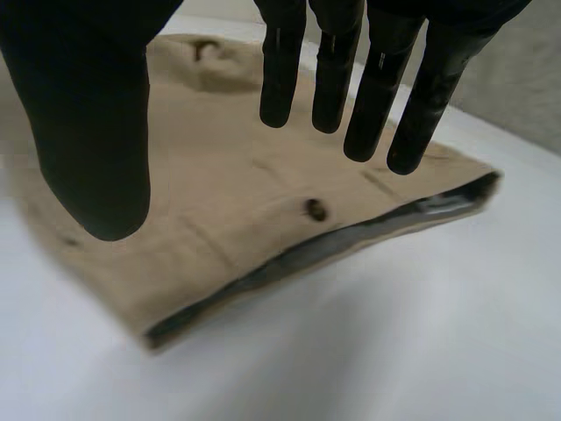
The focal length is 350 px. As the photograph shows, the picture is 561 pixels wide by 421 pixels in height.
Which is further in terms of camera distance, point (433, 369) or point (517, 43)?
point (517, 43)

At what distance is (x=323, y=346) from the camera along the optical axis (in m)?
0.181

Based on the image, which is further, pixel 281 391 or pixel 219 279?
pixel 219 279

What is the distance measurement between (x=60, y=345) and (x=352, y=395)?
0.450ft

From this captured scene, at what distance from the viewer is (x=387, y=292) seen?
0.223m

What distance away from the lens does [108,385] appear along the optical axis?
0.478 ft

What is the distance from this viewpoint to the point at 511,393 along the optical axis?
0.608ft

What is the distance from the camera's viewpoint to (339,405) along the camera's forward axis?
15.9 centimetres

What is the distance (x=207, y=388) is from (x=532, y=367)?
0.622ft

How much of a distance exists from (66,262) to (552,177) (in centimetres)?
62.9

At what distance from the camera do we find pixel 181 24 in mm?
714

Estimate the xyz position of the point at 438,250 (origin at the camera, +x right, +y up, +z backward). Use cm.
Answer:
(13.0, -3.4, -27.6)

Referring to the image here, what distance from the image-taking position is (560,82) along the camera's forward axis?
61.3 centimetres

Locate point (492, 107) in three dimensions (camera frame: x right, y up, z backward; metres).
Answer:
(0.436, 0.203, -0.694)

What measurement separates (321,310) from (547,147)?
687mm

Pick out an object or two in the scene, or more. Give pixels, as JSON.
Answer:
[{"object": "shorts", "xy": [220, 175]}]

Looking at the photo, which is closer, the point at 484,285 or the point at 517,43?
the point at 484,285

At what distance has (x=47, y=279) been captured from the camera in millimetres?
176
